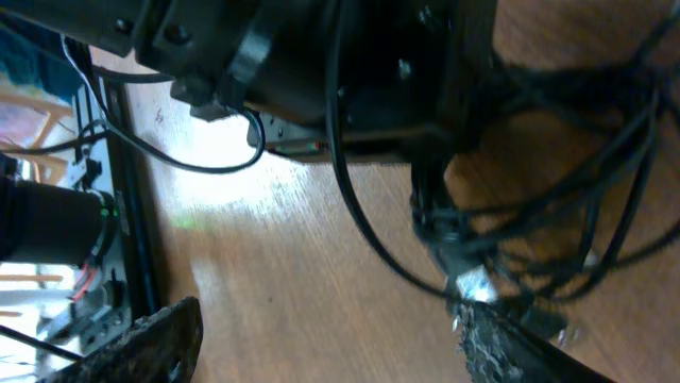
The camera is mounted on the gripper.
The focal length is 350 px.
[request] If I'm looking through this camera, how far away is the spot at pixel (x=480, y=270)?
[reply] 153 millimeters.
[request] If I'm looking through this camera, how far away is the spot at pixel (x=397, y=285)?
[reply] 193 millimeters.
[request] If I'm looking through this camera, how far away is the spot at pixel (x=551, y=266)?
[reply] 160 millimeters.
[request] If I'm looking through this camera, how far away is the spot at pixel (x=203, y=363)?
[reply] 247 millimeters.
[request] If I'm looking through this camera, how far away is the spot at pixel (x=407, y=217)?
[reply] 199 millimeters.
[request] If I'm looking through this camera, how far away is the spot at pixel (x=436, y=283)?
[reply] 183 millimeters.
